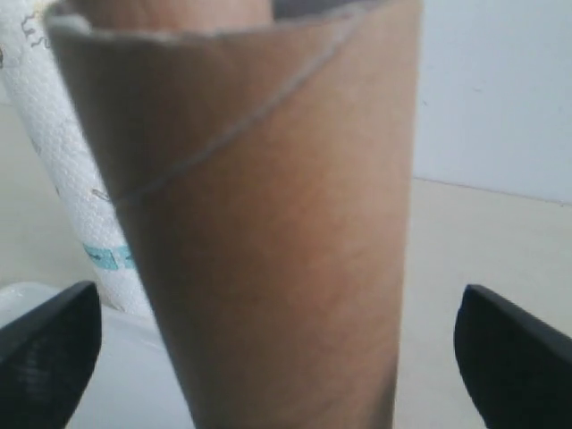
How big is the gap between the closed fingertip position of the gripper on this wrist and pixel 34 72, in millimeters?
211

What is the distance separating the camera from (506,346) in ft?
0.320

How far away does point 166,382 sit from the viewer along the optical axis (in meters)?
0.311

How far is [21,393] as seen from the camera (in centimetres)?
8.5

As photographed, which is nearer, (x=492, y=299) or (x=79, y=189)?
(x=492, y=299)

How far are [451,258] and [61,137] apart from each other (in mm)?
317

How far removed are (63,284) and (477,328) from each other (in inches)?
15.50

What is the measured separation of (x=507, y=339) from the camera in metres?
0.097

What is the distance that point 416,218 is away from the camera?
439 mm

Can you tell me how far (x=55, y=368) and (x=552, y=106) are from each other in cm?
42.3

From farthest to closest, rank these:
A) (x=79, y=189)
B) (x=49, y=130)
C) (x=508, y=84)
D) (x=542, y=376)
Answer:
(x=508, y=84)
(x=79, y=189)
(x=49, y=130)
(x=542, y=376)

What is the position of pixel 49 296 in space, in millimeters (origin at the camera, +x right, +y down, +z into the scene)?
(-206, 88, 390)

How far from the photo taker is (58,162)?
0.914 ft

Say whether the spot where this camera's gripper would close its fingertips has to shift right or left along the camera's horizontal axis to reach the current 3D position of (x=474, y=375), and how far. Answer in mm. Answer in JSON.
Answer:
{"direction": "right", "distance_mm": 48}

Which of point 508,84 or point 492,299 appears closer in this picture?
point 492,299

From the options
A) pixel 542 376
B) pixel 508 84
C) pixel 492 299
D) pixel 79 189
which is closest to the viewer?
pixel 542 376

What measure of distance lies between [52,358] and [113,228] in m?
0.220

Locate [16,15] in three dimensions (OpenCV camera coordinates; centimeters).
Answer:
(-13.7, -9.3, 22.7)

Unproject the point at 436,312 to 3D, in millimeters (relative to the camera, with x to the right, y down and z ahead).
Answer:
(116, 89, 339)

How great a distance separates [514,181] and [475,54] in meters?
0.135

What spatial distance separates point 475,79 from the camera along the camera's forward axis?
0.409 meters

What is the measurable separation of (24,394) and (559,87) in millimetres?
427

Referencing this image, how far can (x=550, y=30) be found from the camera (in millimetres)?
357

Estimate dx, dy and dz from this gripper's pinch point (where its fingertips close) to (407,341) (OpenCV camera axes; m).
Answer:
(0.089, 0.073, 0.200)

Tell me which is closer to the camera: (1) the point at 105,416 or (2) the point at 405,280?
(1) the point at 105,416

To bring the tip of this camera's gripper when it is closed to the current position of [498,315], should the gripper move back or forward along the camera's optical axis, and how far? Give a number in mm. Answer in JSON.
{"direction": "back", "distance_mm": 20}

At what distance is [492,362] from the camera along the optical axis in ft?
0.338
